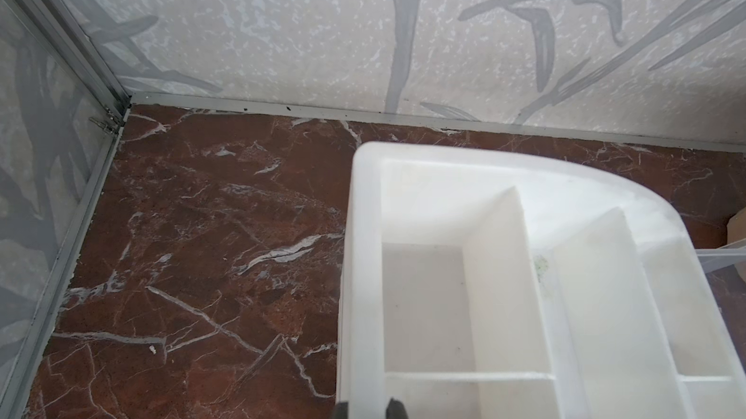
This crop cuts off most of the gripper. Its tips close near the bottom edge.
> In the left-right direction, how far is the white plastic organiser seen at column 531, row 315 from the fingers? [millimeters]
69 mm right, roughly.
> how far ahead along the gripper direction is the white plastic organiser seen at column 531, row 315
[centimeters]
About 4.5 cm, forward only.
